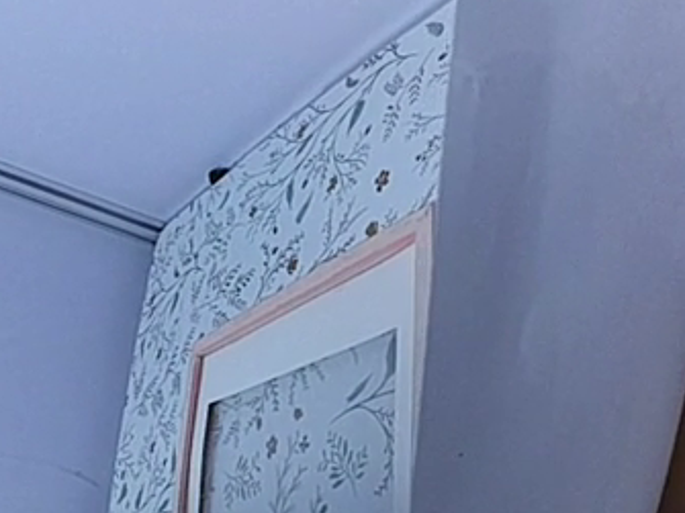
| measured depth of point (334, 234) (centimeters) | 53.6 |
| lens-to-point (375, 244) distance (centimeters) | 46.8 |
| depth order point (303, 9) vs point (56, 140) - farther | point (56, 140) |
| closest between point (191, 203) and point (393, 411) | point (393, 411) |
| spatial distance point (303, 9) to point (56, 140) (centimeters) | 39.8 |
| point (107, 45) z-depth (centimeters) | 64.5 |
| point (191, 203) to point (334, 234) straight line (centimeters) | 38.0 |
| spatial distance point (393, 411) to point (107, 45) (centimeters) | 46.6 |
